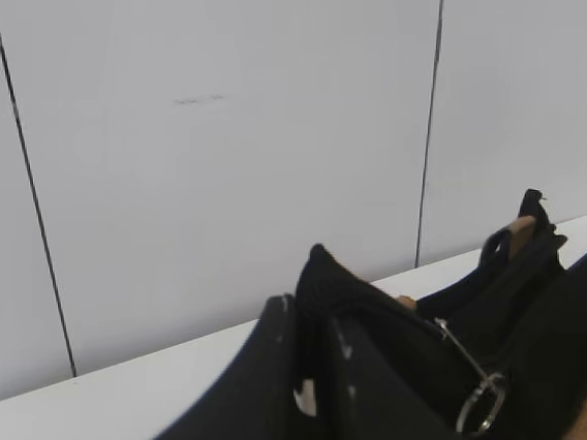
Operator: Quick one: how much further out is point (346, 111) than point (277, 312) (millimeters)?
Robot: 361
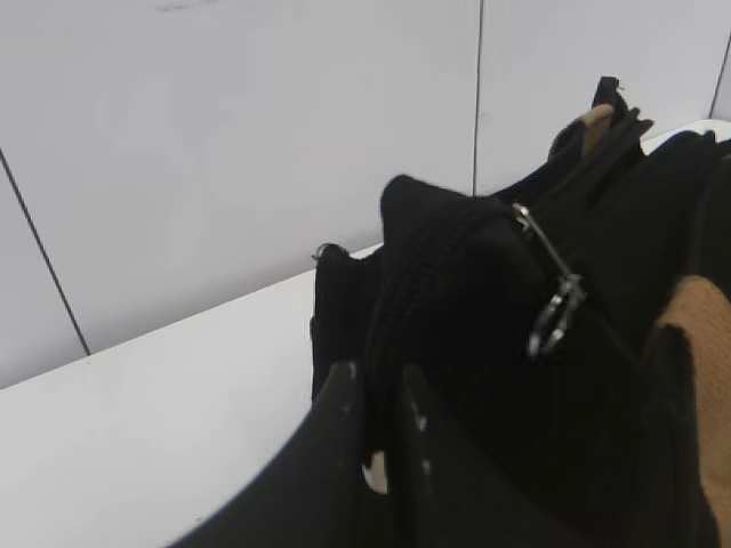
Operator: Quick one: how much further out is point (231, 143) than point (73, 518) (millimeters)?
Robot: 97
